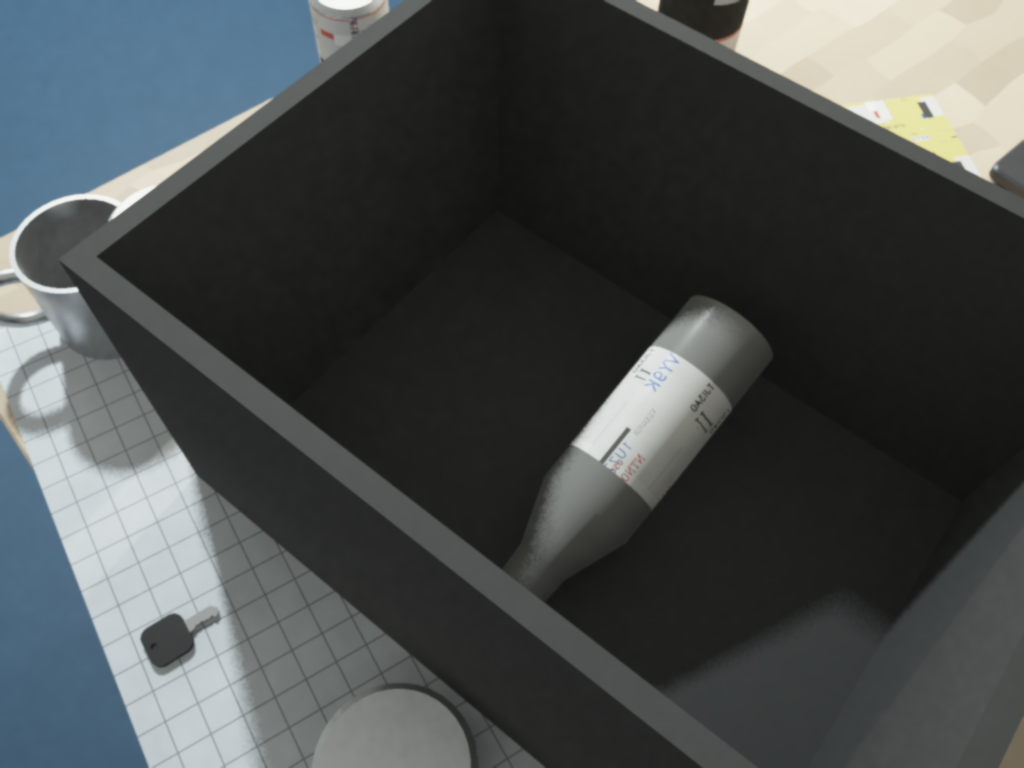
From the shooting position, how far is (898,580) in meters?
0.556

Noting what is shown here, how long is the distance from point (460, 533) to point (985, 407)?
1.018 ft

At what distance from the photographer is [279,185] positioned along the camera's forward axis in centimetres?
46.7

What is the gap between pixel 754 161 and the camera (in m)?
0.498

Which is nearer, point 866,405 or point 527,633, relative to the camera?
point 527,633

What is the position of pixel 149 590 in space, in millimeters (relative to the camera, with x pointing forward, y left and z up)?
(544, 214, -122)

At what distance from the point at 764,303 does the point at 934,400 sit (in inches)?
4.46

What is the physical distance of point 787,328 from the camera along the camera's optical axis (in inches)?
22.65

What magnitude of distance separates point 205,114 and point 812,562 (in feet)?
4.743

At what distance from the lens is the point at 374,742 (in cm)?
47.2

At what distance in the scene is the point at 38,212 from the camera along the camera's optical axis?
0.588 m

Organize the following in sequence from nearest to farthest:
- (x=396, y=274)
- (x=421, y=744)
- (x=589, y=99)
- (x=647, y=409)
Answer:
(x=421, y=744) → (x=647, y=409) → (x=589, y=99) → (x=396, y=274)

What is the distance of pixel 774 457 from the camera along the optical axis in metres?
0.596

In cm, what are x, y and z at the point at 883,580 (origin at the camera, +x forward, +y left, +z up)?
(55.6, -22.4, -11.9)

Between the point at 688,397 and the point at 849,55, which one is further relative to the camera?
the point at 849,55

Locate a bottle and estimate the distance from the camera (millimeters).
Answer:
(638, 443), 507 millimeters

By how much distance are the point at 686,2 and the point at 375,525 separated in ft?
1.716

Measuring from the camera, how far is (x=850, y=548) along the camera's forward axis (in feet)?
1.856
